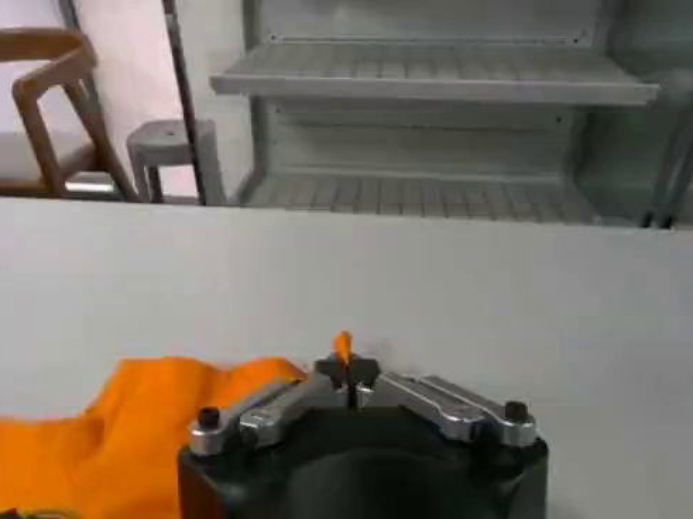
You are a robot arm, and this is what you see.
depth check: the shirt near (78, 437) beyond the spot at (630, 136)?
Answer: Nope.
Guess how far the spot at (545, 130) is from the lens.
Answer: 129.9 cm.
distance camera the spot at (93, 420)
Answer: 19.8 cm.
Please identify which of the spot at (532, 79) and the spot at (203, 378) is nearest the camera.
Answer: The spot at (203, 378).
